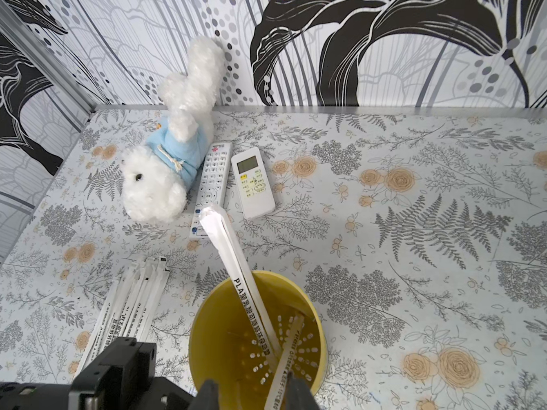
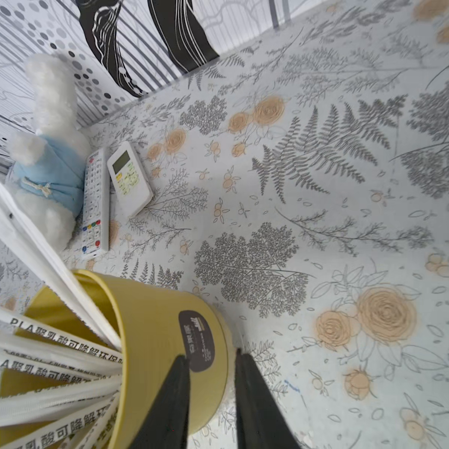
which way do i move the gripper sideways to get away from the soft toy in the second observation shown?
right

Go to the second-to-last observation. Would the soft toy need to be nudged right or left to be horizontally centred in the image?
right

